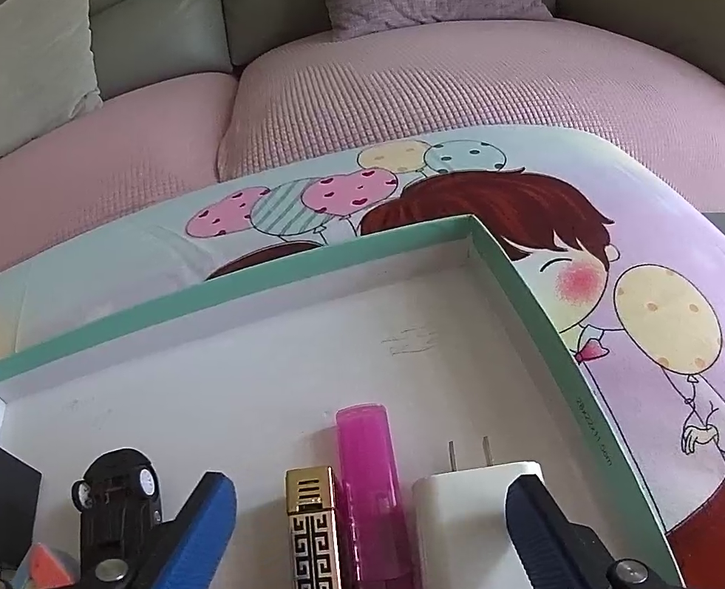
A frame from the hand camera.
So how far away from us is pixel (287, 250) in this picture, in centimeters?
25.3 centimeters
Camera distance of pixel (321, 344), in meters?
0.203 meters
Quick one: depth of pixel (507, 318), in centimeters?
19.0 centimeters
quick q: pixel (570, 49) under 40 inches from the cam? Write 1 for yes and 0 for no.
1
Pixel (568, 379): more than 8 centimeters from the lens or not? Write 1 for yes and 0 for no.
1
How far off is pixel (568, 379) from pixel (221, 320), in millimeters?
157 millimeters
